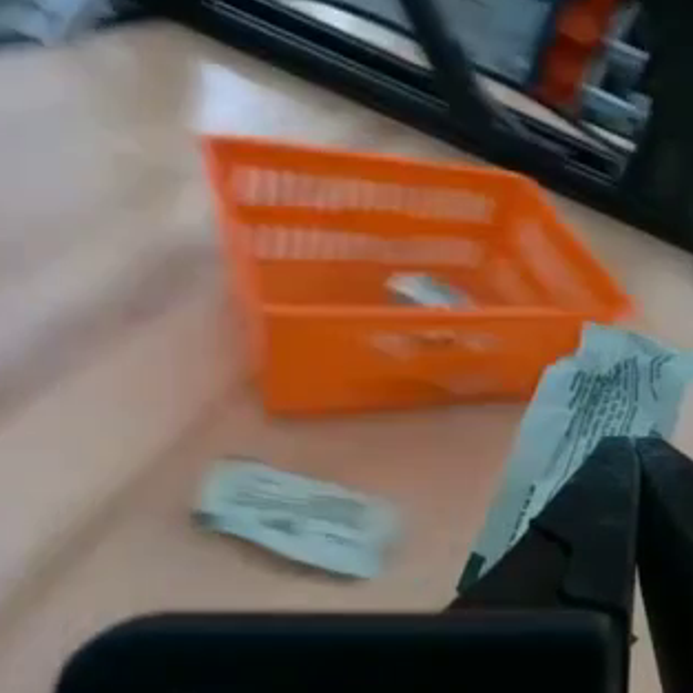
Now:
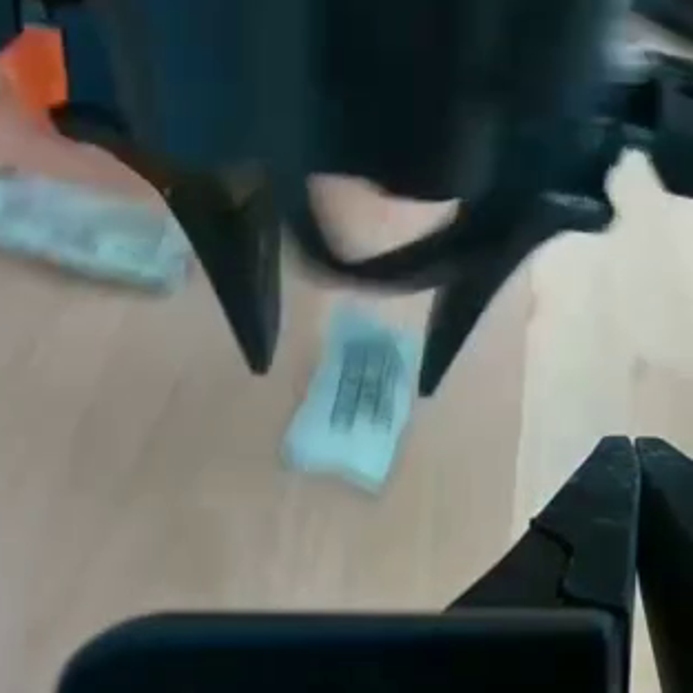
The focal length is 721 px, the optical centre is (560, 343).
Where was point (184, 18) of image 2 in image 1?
moved
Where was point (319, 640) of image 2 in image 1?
on the gripper
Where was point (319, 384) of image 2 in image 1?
out of view
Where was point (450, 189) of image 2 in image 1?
moved
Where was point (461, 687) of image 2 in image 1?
on the gripper
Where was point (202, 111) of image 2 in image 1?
moved
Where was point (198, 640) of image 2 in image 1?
on the gripper
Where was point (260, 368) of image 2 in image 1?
hidden
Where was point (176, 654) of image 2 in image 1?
on the gripper
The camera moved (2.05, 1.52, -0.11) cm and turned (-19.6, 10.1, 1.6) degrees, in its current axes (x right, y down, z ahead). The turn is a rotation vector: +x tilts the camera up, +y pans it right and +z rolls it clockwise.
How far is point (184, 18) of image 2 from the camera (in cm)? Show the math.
Match in image 1: it moved, so can't triangulate
Depth ≈ 8.3 cm
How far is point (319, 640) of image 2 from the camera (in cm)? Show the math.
Match in image 1: it moves with the camera, so can't triangulate
Depth ≈ 3.5 cm
